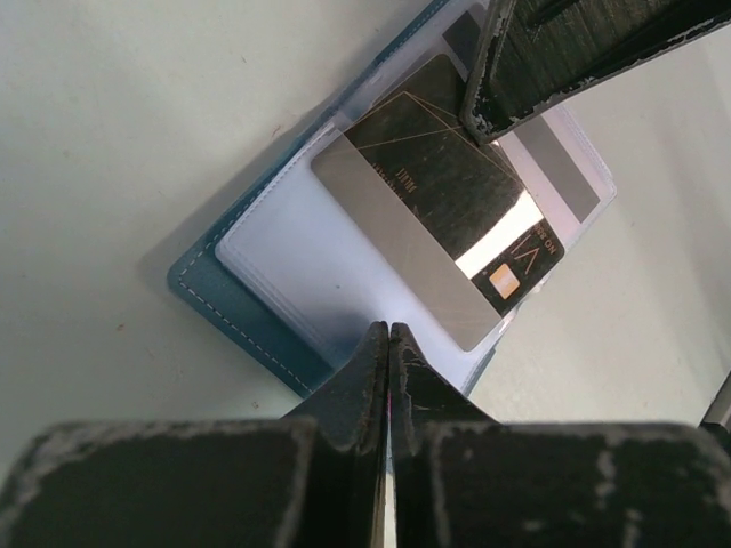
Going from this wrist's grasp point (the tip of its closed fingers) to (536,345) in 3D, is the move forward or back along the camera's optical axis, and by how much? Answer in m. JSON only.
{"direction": "forward", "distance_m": 0.048}

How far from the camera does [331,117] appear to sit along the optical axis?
0.152 metres

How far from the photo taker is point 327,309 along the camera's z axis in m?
0.146

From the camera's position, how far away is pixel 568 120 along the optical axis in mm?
179

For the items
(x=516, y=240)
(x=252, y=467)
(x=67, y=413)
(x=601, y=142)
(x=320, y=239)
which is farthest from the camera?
(x=601, y=142)

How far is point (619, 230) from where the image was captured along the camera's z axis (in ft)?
0.754

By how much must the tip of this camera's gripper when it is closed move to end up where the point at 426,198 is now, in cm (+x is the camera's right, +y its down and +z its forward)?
(1.2, -4.3, 0.8)

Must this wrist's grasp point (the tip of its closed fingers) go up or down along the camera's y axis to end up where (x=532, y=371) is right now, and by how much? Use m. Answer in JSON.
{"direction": "down", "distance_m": 0.021}

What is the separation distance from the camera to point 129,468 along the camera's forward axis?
3.2cm

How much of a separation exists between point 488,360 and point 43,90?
158mm

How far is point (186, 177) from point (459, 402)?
9.7 cm

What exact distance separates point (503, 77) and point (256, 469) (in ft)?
0.450

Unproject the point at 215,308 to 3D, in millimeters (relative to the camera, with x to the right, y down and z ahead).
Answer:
(-40, 9, 135)

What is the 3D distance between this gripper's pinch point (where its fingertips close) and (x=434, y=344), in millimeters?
21

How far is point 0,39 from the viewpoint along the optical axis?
120 millimetres

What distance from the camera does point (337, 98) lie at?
16.1cm

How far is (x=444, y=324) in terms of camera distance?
0.162 metres

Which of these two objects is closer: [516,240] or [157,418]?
[157,418]

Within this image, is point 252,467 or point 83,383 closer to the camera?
point 252,467

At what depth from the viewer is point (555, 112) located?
0.177 m

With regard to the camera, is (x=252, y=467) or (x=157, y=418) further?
(x=157, y=418)

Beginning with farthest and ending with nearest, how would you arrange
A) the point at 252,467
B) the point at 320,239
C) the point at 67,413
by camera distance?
the point at 320,239, the point at 67,413, the point at 252,467

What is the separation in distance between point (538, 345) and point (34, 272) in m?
0.171

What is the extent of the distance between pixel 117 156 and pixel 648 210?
0.778 feet

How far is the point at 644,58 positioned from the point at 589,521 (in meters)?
0.132

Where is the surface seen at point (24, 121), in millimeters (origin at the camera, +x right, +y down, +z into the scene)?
(-81, -36, 121)

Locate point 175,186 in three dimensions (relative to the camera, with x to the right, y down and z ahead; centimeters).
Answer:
(-5.1, -2.4, 13.6)
